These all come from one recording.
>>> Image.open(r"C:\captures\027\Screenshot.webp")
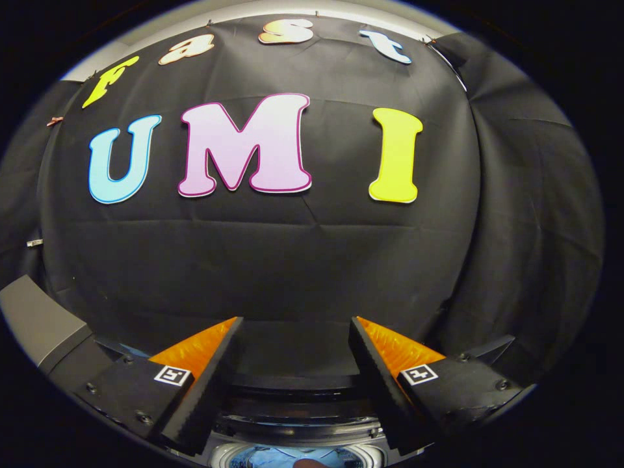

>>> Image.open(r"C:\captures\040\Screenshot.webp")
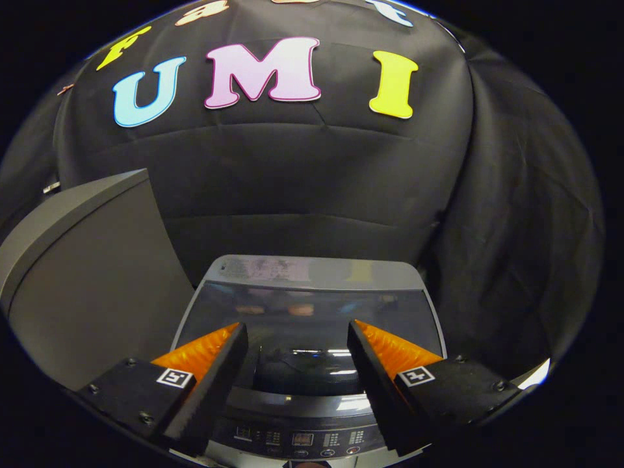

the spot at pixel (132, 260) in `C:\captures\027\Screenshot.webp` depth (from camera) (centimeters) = 47.2
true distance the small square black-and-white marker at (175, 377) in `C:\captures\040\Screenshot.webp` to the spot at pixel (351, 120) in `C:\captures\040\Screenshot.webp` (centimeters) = 68.2
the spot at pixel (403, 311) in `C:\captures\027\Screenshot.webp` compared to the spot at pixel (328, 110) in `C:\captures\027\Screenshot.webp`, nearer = spot at pixel (328, 110) in `C:\captures\027\Screenshot.webp`
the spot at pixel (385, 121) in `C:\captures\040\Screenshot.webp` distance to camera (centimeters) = 53.8
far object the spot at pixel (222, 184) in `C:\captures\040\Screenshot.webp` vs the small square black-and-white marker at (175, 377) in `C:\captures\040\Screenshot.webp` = spot at pixel (222, 184) in `C:\captures\040\Screenshot.webp`
